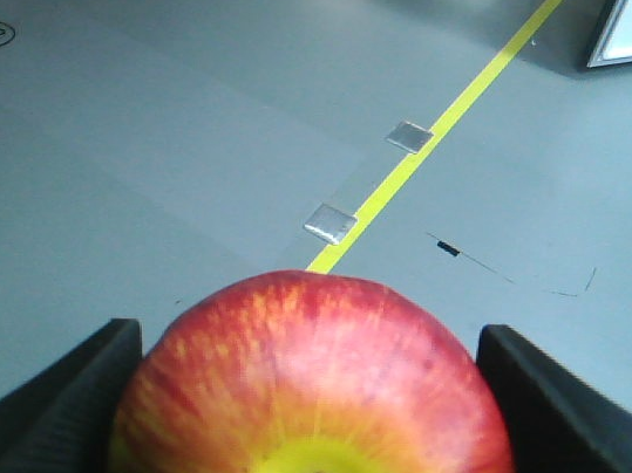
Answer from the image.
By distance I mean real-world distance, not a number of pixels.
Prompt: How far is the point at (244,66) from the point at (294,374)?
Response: Roughly 2.1 m

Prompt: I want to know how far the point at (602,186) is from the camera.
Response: Roughly 1.7 m

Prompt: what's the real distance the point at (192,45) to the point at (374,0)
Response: Roughly 0.8 m

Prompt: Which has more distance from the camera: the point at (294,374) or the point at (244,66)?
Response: The point at (244,66)

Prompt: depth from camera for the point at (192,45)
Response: Roughly 2.2 m

